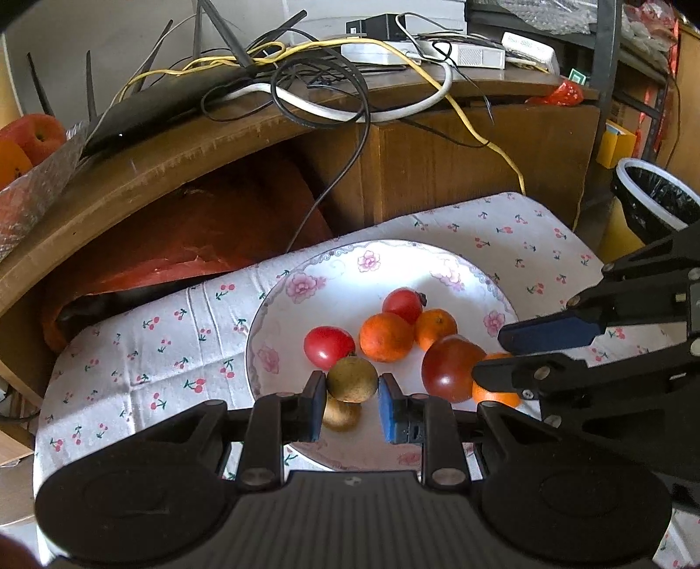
**Length of the straight line joining the point at (440, 74) and the red bag at (197, 237)? A rough figure will do.**
Straight line: 0.30 m.

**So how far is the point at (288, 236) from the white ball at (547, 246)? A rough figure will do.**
I can't tell, because I don't see any white ball.

